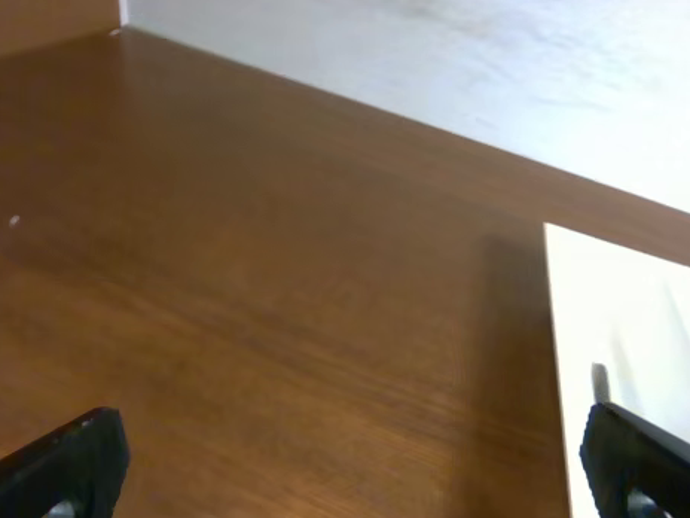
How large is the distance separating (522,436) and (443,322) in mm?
92

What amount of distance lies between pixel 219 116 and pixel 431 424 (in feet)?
1.293

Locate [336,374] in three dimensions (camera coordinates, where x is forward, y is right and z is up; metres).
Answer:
(0.288, -0.005, -0.069)

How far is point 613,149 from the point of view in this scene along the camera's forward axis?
1.773 feet

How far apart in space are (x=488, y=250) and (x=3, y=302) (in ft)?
1.153

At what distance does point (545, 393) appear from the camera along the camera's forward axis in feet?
0.997

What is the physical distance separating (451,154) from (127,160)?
338 mm

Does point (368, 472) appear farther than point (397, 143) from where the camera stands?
No

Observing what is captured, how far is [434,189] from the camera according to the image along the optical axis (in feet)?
1.577

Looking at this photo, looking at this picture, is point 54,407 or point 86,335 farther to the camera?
point 86,335

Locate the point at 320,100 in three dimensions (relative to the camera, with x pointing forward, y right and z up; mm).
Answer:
(601, -30, 196)

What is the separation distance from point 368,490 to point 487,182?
0.368 metres

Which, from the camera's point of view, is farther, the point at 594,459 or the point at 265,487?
the point at 265,487

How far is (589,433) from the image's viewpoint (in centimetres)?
9.3

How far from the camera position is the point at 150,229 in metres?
0.360

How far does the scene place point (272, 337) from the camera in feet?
0.990

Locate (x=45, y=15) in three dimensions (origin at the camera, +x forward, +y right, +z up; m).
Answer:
(0.570, -0.350, 0.285)

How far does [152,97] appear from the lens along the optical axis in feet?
1.725

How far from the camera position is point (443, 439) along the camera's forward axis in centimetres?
26.6

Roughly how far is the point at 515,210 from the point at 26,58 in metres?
0.561

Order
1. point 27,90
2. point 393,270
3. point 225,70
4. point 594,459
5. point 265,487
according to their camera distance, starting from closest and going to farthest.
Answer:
point 594,459, point 265,487, point 393,270, point 27,90, point 225,70

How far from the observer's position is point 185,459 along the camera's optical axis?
0.234 metres

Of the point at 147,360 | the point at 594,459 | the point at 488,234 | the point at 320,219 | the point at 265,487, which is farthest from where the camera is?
the point at 488,234
